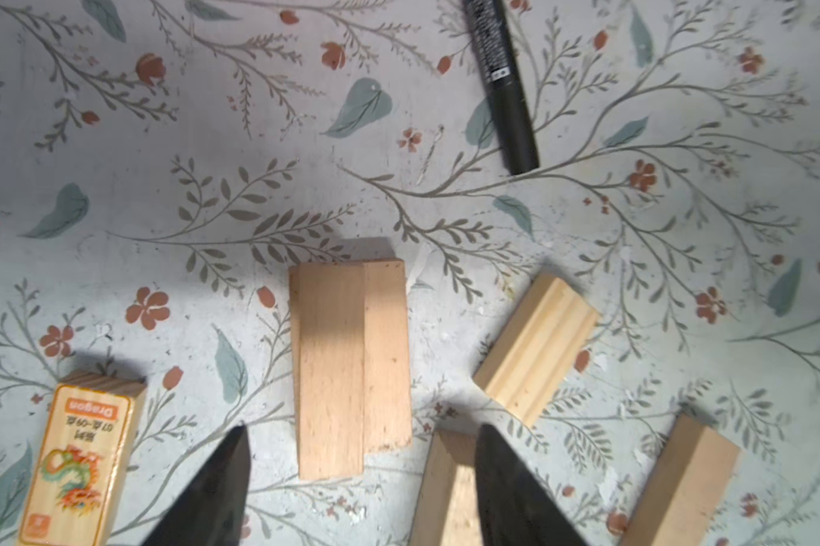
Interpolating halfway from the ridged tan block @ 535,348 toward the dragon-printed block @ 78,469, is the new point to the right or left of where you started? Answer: Left
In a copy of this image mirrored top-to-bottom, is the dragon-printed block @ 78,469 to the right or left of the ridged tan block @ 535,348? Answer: Left
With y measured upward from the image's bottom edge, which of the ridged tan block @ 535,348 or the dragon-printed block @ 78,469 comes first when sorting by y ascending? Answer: The dragon-printed block
